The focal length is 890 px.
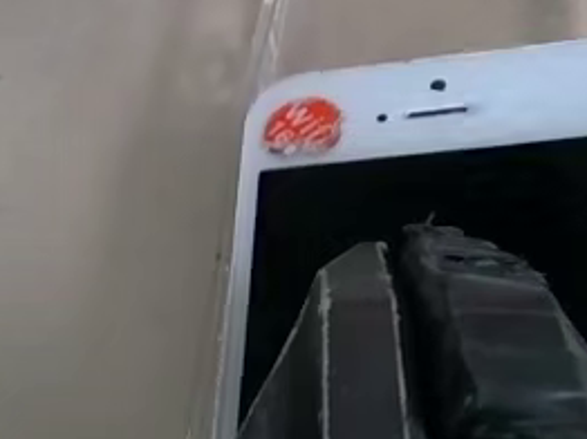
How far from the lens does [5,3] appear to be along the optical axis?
6.66 inches

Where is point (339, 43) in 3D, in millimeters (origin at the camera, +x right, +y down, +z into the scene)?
(8, -30, 148)

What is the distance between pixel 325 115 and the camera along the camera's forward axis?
129 millimetres

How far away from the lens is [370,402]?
6.5cm

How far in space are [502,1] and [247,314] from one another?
2.76 inches

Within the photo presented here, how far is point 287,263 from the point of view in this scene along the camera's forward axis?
4.56 inches

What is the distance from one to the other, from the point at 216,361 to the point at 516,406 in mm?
68

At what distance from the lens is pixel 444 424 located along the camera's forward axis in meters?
0.064

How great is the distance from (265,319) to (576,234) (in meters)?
0.041

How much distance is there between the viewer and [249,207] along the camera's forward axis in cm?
12.4

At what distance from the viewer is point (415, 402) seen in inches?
2.61

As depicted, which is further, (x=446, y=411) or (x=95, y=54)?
(x=95, y=54)

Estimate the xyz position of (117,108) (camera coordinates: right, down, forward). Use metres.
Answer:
(-0.030, -0.019, 0.152)

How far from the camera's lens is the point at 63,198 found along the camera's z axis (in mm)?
145

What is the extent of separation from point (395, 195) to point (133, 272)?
0.140 feet

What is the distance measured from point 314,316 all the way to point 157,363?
56mm

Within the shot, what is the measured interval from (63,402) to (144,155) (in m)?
0.042

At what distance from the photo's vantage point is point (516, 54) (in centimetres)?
12.6

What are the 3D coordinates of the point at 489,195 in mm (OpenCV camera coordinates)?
(26, -3, 117)
